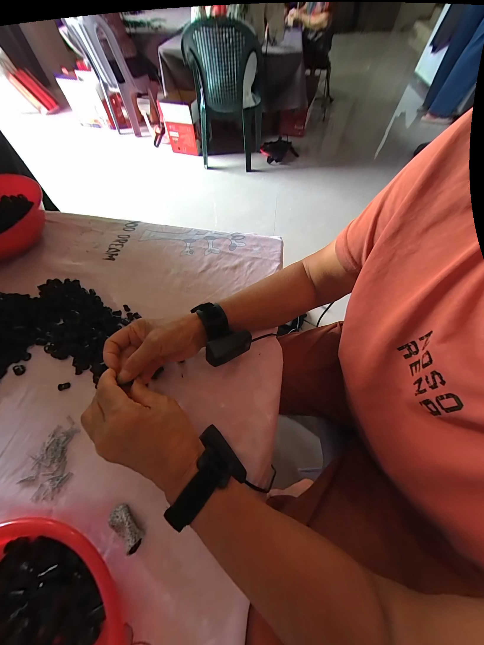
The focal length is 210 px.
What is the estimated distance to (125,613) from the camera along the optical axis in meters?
0.215

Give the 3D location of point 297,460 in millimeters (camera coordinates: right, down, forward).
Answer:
(179, 447, 672)

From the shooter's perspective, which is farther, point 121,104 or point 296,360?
point 121,104

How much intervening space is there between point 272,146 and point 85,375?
6.591ft

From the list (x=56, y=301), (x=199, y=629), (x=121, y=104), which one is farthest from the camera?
(x=121, y=104)

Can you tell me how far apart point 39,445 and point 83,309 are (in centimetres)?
20.7

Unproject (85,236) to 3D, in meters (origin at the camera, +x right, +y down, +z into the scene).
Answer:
(-0.351, -0.192, 0.466)

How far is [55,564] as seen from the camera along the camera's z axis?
0.218 m

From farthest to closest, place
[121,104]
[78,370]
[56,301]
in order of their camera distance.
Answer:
1. [121,104]
2. [56,301]
3. [78,370]

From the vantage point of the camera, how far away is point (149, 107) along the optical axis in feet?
6.157

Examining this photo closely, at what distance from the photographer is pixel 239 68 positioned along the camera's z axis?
112.6 cm

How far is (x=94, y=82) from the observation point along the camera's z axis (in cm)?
154.7

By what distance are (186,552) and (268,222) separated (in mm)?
1474

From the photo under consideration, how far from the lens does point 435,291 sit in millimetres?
192

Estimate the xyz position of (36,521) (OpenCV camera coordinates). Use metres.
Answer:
(-0.227, 0.221, 0.230)

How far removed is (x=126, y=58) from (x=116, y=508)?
90.45 inches

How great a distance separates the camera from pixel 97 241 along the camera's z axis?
0.456 meters

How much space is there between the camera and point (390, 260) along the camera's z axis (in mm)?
227

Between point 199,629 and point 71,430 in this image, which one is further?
point 71,430

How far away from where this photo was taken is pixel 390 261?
22.8 cm

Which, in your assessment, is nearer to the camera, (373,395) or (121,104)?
(373,395)

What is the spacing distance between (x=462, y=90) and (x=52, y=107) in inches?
130.92

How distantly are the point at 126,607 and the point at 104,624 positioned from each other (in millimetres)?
21
